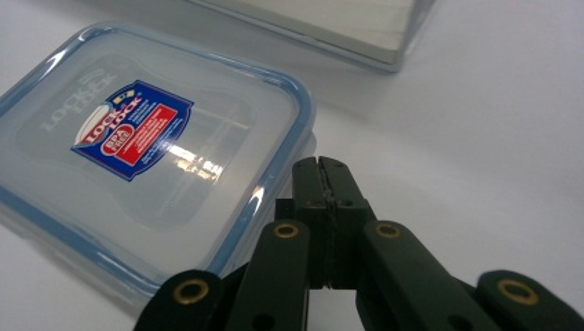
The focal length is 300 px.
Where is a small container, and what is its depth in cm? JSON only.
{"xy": [157, 135], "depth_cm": 17.1}
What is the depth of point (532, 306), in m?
0.05
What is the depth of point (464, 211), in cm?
14.5
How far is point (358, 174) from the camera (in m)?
0.16
